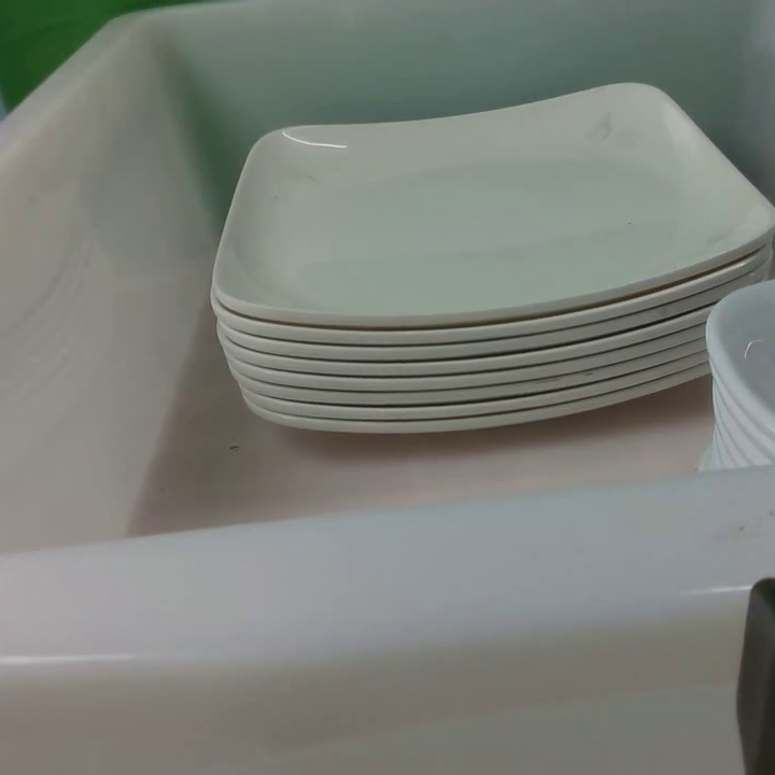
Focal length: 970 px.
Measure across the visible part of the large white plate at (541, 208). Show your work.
Real size ≈ 23.1 cm
Edge pixels: (220, 247), (744, 178)
Size in the image = √((744 − 220)² + (247 − 178)²) = 529 px
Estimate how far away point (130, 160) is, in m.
0.461
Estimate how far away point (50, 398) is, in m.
0.344
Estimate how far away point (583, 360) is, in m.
0.365
